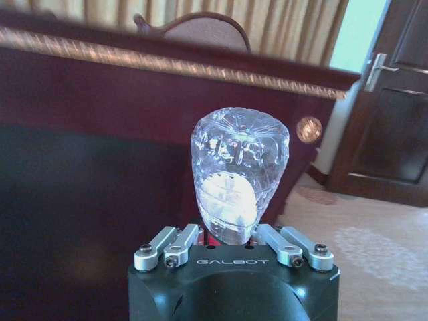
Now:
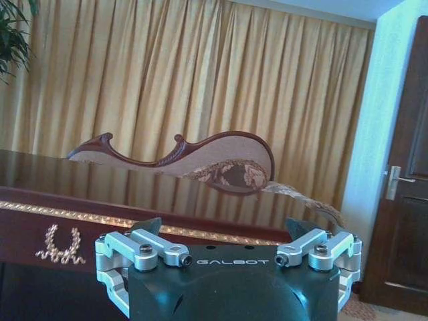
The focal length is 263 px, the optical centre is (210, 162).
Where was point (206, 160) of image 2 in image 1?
hidden
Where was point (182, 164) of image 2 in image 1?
hidden
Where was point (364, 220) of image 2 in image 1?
[341, 114]
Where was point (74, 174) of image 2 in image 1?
out of view
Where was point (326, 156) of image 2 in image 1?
[306, 52]
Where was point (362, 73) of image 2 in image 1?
out of view
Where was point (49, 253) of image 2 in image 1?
out of view
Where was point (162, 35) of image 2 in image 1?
out of view
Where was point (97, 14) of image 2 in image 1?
out of view
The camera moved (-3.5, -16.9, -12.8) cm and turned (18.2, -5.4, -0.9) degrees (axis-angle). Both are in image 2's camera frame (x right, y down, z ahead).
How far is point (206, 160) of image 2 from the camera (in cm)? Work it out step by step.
Same point in image 1: hidden, so can't triangulate
Estimated depth ≈ 205.1 cm
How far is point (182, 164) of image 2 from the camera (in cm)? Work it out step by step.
Same point in image 1: hidden, so can't triangulate
Estimated depth ≈ 208.1 cm
